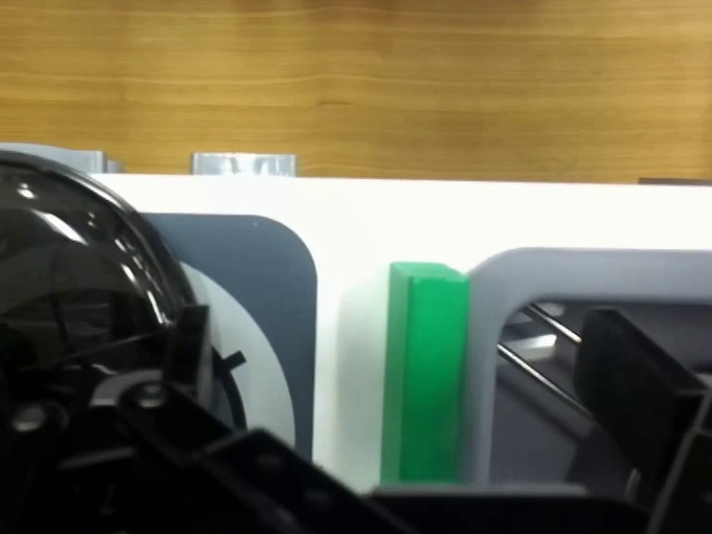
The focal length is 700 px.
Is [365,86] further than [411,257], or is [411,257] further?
[365,86]

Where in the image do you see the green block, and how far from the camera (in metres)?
(426,374), 0.182 metres

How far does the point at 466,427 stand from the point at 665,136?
637 mm

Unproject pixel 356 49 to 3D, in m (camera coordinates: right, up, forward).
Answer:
(-0.001, 0.216, 0.695)

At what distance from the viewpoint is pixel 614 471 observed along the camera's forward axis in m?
0.296

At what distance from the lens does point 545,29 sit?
2.363ft

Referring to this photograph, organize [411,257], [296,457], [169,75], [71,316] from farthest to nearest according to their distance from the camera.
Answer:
[169,75] → [411,257] → [71,316] → [296,457]

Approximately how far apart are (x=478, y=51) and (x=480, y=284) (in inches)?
22.02

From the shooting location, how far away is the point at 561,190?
8.16 inches

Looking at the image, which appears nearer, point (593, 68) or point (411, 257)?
point (411, 257)

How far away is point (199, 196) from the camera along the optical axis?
0.192 metres

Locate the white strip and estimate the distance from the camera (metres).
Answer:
(353, 331), 0.206 metres

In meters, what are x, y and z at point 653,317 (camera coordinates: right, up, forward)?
(0.109, -0.018, 0.278)

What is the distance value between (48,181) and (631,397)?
0.148 meters

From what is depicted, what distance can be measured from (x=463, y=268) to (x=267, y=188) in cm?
6.1

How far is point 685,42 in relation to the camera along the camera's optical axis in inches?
29.24

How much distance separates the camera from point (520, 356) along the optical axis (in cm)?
27.0

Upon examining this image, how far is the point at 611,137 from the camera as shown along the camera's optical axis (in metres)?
0.748

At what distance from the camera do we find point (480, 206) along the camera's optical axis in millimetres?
205
